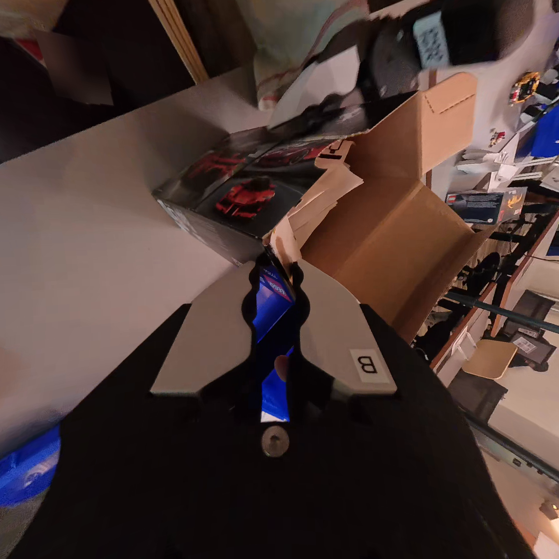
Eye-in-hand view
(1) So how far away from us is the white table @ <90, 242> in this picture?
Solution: 28.3 centimetres
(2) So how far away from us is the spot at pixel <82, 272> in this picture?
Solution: 28.9 centimetres
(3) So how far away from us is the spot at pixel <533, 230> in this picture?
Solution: 231.0 centimetres
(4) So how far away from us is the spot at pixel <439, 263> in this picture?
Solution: 16.9 centimetres
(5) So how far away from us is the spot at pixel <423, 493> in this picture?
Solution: 4.3 centimetres
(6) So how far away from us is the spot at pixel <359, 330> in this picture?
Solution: 8.3 centimetres
